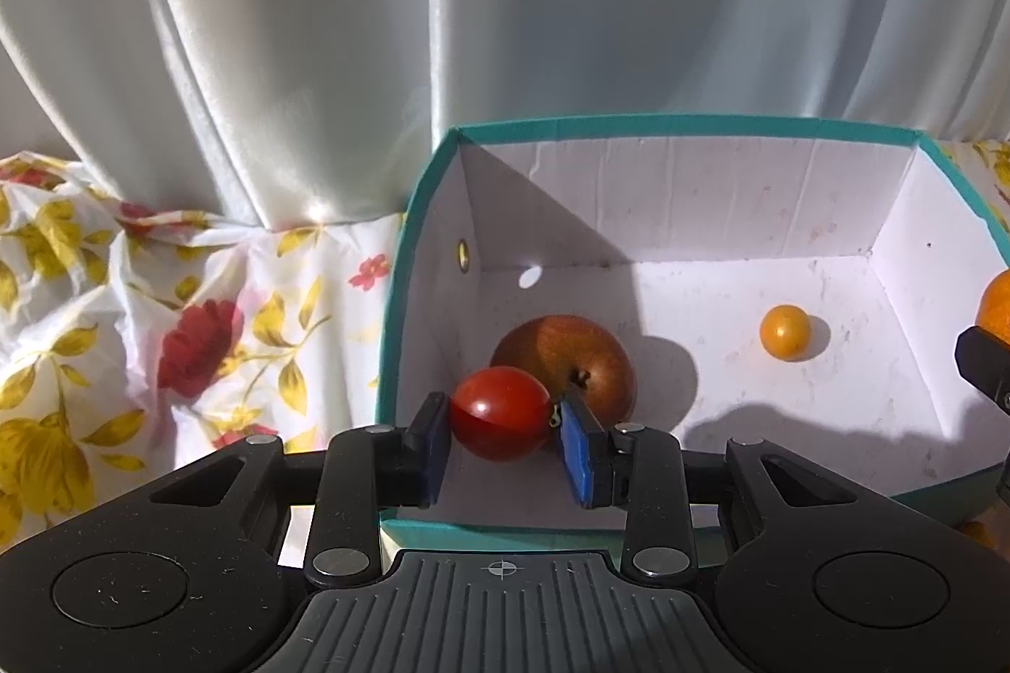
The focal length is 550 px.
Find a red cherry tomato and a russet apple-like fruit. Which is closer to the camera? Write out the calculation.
Red cherry tomato: pixel (501, 413), depth ≈ 13.6 cm
Russet apple-like fruit: pixel (564, 362), depth ≈ 23.2 cm
Compare the depths: 13.6 < 23.2
Closer: red cherry tomato
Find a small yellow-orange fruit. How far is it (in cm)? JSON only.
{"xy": [783, 332], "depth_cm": 26.4}
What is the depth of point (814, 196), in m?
0.290
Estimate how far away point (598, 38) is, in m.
0.321
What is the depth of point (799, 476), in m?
0.079
